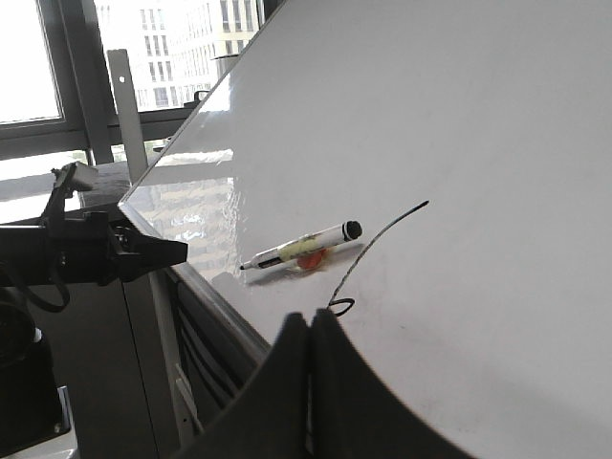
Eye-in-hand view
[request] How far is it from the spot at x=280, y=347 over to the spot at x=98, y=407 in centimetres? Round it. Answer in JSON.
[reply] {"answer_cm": 120}
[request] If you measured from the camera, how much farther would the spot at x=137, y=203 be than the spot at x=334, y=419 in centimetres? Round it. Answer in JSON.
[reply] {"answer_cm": 80}
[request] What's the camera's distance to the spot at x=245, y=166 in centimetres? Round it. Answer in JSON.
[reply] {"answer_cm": 63}
